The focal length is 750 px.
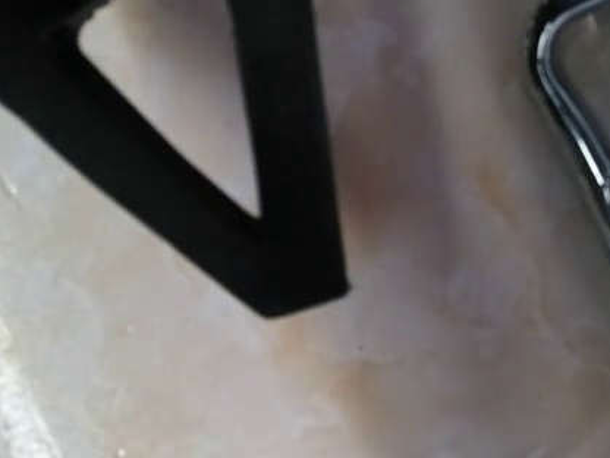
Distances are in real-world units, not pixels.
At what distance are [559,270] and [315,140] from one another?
91 millimetres

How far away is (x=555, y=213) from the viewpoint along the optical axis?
175 millimetres

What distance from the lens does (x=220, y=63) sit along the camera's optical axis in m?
0.173

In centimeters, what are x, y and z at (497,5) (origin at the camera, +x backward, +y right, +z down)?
(-17.5, 4.7, -5.4)

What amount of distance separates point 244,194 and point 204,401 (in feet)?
0.162

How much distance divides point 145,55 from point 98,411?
0.085 m

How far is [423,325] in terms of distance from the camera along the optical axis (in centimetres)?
17.4

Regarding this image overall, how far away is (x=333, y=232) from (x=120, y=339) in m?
0.078

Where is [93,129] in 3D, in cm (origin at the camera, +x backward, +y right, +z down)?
(-11.6, -3.4, -1.6)

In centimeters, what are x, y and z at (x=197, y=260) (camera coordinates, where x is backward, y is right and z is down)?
(-12.0, -1.7, 0.5)

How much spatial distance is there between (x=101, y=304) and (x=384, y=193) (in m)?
0.071

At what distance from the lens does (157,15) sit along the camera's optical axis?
172 mm

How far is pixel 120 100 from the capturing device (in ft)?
0.404

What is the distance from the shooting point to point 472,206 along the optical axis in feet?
0.572

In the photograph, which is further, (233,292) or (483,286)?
(483,286)

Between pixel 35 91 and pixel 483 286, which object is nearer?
pixel 35 91

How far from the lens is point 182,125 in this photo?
0.172m

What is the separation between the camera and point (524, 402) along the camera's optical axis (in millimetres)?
174

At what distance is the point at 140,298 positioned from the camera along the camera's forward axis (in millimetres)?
172

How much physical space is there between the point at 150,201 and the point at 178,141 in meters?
0.057

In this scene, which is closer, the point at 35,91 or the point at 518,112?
the point at 35,91
